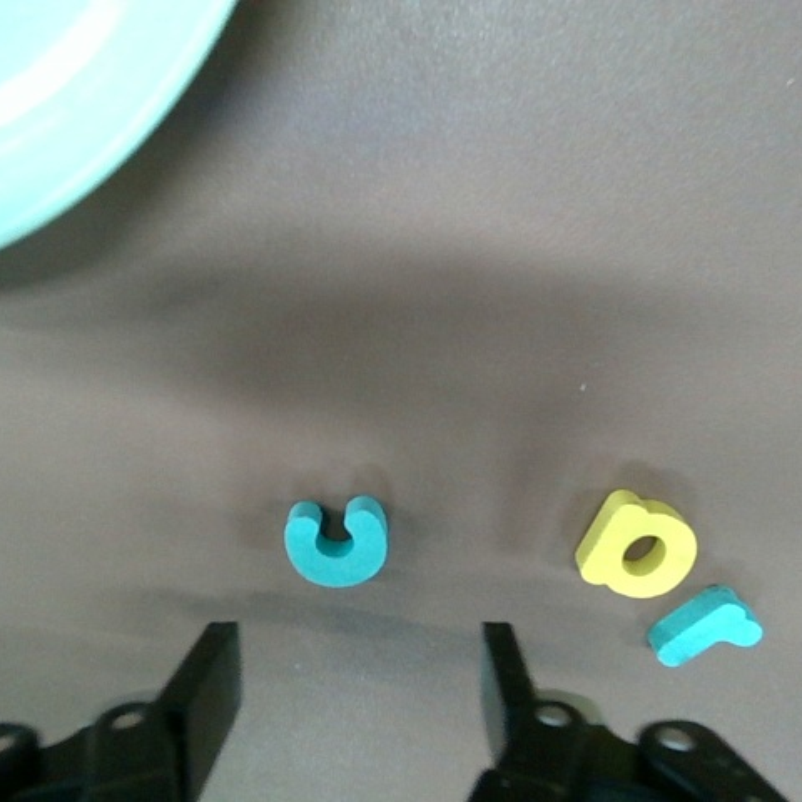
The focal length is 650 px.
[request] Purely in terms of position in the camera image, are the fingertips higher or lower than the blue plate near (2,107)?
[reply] lower
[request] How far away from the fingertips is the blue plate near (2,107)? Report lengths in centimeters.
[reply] 14.2
